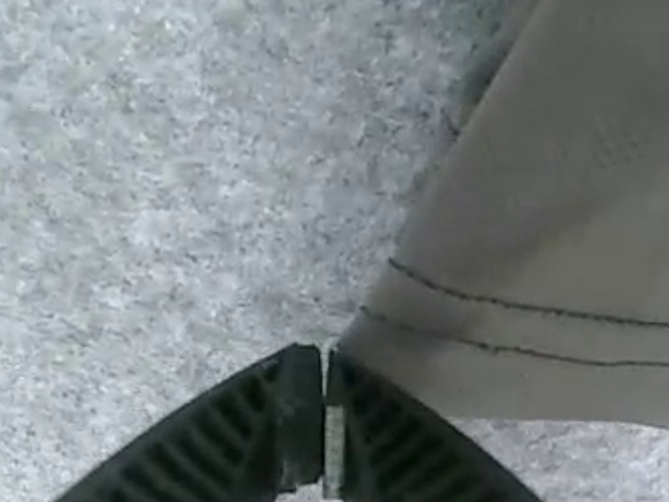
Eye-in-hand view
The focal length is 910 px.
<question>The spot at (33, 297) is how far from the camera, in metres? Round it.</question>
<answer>about 0.20 metres</answer>
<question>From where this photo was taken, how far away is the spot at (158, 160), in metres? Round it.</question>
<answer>about 0.18 metres</answer>
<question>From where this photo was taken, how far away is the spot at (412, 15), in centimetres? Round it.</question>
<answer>about 16 centimetres</answer>
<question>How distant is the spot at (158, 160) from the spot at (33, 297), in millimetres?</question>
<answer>about 45 millimetres</answer>
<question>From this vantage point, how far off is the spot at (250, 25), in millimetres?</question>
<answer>about 163 millimetres</answer>
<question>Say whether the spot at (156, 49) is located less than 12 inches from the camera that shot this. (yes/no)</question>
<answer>yes</answer>
